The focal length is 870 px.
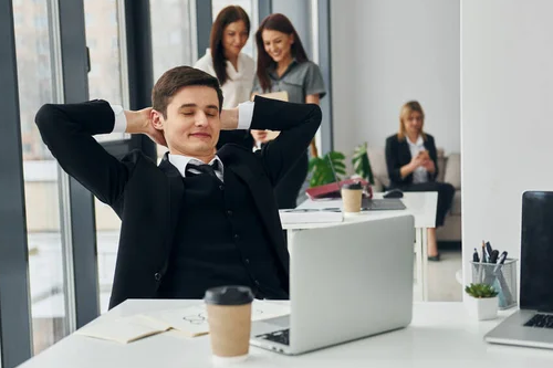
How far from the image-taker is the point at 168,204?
2125 mm

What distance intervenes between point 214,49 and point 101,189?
2091mm

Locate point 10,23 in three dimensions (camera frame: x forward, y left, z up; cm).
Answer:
(258, 79, 48)

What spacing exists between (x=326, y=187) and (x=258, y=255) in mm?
1937

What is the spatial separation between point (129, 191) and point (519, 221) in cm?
104

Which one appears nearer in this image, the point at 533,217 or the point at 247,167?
the point at 533,217

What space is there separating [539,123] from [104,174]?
1.14 meters

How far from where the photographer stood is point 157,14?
13.8 feet

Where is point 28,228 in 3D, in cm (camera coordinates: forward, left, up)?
(288, 83, -15)

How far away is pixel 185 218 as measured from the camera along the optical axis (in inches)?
85.3

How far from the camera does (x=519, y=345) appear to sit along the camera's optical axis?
147 centimetres

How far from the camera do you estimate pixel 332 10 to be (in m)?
8.35

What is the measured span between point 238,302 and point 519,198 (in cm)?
120

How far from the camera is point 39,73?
3031 mm

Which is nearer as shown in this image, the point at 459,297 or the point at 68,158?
the point at 68,158

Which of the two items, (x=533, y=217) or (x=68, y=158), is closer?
(x=533, y=217)

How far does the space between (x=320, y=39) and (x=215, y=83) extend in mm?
5528

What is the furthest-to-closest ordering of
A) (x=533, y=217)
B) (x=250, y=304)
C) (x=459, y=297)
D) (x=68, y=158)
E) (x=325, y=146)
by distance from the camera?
1. (x=325, y=146)
2. (x=459, y=297)
3. (x=68, y=158)
4. (x=533, y=217)
5. (x=250, y=304)

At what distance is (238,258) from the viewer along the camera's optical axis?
2.16 meters

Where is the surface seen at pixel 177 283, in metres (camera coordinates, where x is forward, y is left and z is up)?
(2.12, 0.24, -0.24)

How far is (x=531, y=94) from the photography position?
2.29 metres

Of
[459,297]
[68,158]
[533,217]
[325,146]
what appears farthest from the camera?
[325,146]

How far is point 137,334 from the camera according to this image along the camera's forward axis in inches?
61.9
